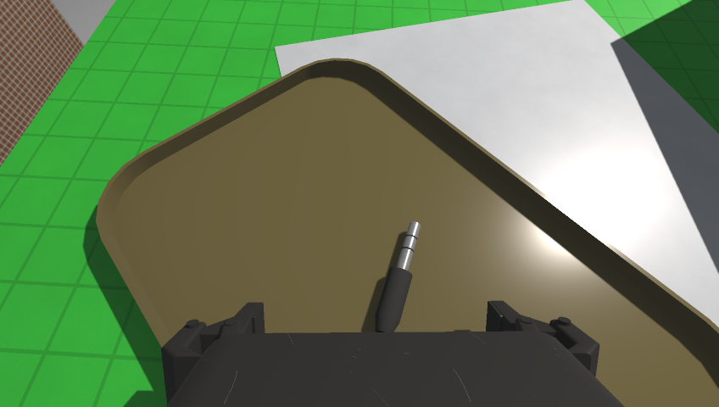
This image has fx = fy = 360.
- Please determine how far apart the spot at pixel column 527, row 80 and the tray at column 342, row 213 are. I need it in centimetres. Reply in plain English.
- Going straight from the spot at pixel column 527, row 80 to the tray at column 342, row 213 covers 18.0 cm.
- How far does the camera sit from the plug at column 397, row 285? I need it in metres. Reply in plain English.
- The plug at column 397, row 285 has a depth from the camera of 0.173 m.
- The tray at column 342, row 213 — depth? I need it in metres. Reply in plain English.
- Measured from the camera, the tray at column 342, row 213 is 0.207 m away.
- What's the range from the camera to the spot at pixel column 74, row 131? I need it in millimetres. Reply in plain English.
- The spot at pixel column 74, row 131 lies at roughly 239 mm from the camera.
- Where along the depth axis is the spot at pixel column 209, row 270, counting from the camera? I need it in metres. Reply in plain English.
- The spot at pixel column 209, row 270 appears at a camera distance of 0.188 m.
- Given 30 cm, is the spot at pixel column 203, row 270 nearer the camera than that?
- Yes.
